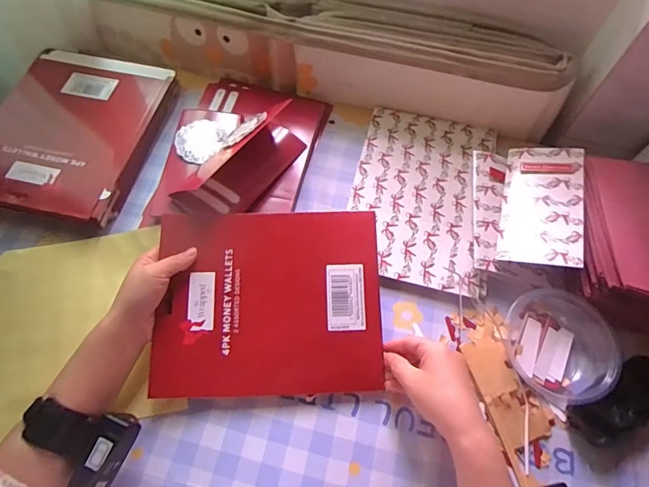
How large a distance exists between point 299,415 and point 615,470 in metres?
0.318

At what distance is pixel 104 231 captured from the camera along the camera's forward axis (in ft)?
1.697

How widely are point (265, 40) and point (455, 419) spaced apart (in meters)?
0.524

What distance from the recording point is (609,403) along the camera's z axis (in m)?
0.440

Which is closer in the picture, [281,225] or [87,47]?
[281,225]

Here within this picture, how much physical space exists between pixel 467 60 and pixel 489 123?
10.6 cm

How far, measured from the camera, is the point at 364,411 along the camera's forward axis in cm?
43.9

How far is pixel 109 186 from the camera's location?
51.6 cm

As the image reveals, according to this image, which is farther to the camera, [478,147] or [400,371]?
[478,147]

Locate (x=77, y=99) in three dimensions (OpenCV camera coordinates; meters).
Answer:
(-0.351, -0.205, 0.600)

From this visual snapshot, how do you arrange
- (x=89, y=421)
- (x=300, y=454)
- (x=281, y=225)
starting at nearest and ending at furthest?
(x=89, y=421) < (x=300, y=454) < (x=281, y=225)

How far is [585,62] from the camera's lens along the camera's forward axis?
572 millimetres

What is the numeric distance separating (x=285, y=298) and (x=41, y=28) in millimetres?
574

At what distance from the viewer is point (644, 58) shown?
1.577 ft

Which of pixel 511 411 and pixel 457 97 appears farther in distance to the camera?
pixel 457 97

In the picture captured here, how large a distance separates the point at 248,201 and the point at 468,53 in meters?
0.337

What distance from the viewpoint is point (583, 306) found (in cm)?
45.4

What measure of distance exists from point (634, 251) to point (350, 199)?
0.310 metres

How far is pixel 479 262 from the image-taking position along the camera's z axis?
0.489 metres

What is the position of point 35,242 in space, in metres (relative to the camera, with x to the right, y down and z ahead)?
(-0.344, -0.001, 0.503)

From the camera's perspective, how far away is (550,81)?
528 mm

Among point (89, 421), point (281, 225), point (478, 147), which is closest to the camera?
point (89, 421)

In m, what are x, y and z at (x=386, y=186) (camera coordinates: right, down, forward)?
(0.082, -0.075, 0.556)
